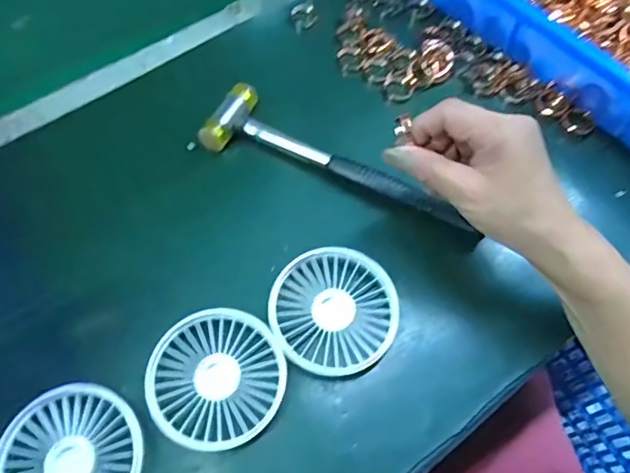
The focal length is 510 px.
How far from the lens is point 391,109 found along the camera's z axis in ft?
1.52

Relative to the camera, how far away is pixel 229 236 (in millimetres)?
462

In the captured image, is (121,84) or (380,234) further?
(121,84)

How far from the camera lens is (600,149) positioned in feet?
1.44

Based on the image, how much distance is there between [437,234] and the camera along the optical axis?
40.3 cm

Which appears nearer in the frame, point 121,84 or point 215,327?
point 215,327

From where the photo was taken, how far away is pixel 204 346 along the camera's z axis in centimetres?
35.0

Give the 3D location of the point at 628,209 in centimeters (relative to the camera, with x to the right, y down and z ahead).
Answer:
(25.6, -2.2, 41.7)

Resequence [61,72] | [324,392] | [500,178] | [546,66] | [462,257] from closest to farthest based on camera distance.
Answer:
[500,178] < [324,392] < [462,257] < [546,66] < [61,72]

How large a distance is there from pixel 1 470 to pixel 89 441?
53mm

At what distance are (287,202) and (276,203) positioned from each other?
1.0 centimetres

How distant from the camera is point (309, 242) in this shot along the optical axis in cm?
45.0

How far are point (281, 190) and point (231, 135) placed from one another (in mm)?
63

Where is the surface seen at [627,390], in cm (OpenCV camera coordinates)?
(19.9, 9.8, 32.4)

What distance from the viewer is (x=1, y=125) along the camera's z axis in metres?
0.44

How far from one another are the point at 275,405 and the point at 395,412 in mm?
80

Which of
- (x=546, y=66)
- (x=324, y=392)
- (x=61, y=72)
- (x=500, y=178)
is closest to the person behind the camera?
(x=500, y=178)

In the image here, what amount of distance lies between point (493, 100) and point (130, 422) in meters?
0.39

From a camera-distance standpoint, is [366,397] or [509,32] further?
[509,32]

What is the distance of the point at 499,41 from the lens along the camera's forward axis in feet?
1.54

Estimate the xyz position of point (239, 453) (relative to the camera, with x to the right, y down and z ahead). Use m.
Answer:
(-0.048, 0.138, 0.324)

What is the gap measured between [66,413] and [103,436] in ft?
0.10

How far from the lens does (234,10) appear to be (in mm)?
511
